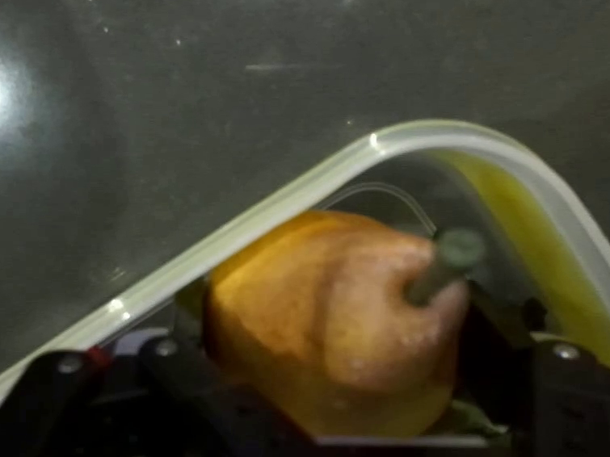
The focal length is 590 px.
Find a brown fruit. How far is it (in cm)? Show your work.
Location: (318, 333)
Edge pixels: (206, 303), (455, 344)
Size in the image = sqrt((455 - 206)^2 + (344 - 303)^2) = 252 px
Real size ≈ 5.9 cm
Depth = focal length * real size / size in the image = 590 * 5.9 / 252 = 13.8 cm
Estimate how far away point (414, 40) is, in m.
0.18
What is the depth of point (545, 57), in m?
0.17
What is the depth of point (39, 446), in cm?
9.1
